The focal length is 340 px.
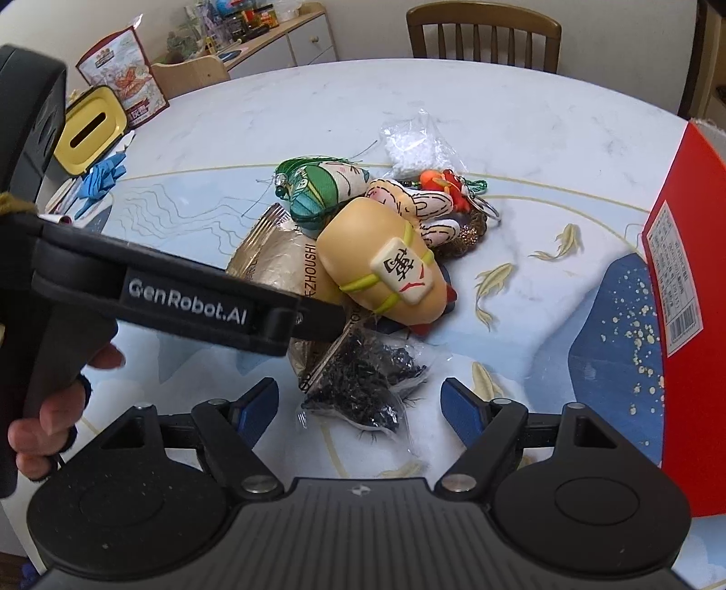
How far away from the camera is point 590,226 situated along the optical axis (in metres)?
0.207

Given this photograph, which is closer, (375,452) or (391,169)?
(375,452)

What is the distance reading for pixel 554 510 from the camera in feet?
0.138

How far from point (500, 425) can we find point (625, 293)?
17.2cm

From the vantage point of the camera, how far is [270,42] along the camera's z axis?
2.138 feet

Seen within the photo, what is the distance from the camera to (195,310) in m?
0.090

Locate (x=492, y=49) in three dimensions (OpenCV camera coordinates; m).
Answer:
(0.400, -0.762, 0.751)

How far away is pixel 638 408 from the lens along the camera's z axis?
0.448 ft

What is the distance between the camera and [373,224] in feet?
0.509

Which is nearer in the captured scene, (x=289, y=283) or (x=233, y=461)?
(x=233, y=461)

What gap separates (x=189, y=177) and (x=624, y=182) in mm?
459

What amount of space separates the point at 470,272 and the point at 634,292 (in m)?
0.120

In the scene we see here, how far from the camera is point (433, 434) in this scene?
158 millimetres

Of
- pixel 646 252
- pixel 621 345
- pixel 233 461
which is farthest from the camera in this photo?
pixel 646 252

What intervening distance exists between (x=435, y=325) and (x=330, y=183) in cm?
11.0

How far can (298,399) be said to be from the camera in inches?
7.12

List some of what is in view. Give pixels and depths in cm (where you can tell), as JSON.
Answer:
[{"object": "snack bag", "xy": [122, 73], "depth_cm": 44.1}, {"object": "blue ribbon", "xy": [102, 179], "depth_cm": 38.6}, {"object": "yellow lidded box", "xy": [91, 127]}, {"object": "foil packet", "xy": [272, 258], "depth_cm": 17.4}, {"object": "wooden chair", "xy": [484, 14]}]

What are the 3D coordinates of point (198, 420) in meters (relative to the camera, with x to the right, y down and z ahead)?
(-0.044, 0.032, 0.081)
